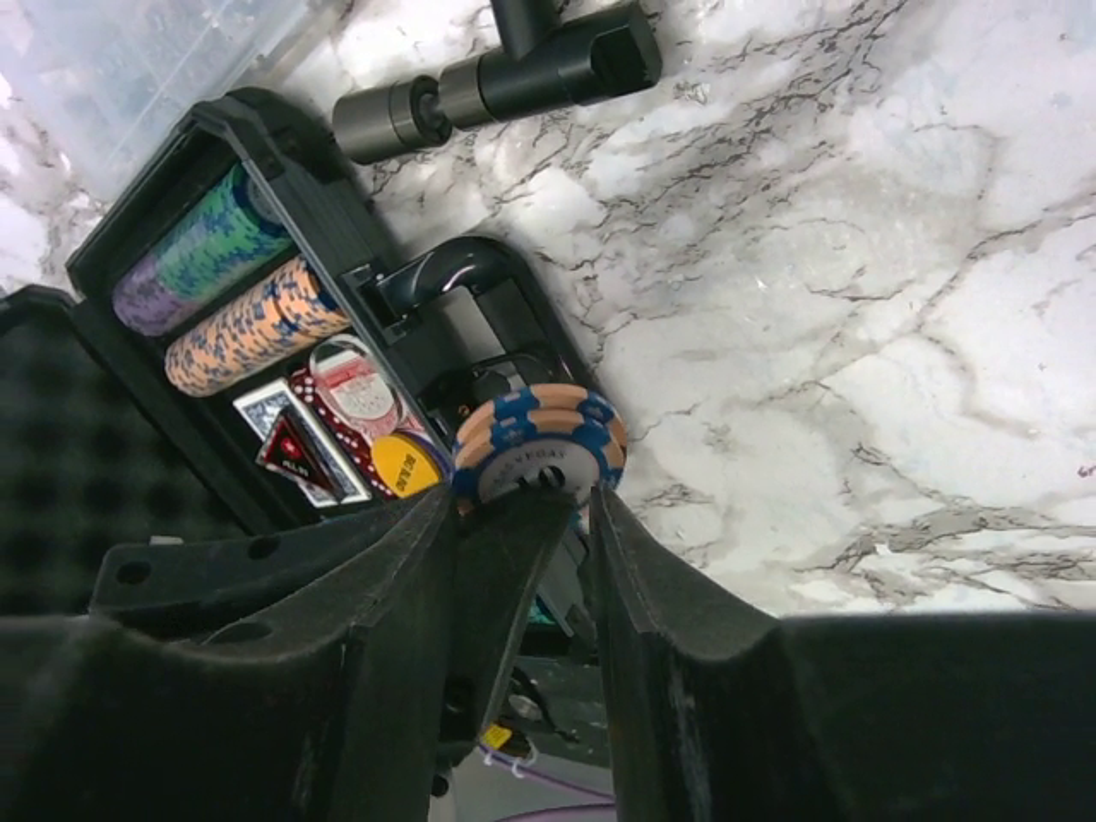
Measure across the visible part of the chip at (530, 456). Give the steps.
Real size ~ 3.7 cm
Edges: (458, 455), (624, 458)
Size in pixels = sqrt((624 - 458)**2 + (458 - 455)**2) = 166 px
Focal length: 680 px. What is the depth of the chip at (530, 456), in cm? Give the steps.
Distance from the camera = focal length * real size / size in pixels = 680 * 3.7 / 166 = 15.2 cm
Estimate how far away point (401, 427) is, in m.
0.353
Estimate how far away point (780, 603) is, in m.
0.338
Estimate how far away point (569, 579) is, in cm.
35.5
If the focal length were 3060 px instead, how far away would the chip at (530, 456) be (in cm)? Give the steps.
Distance from the camera = focal length * real size / size in pixels = 3060 * 3.7 / 166 = 68.2 cm
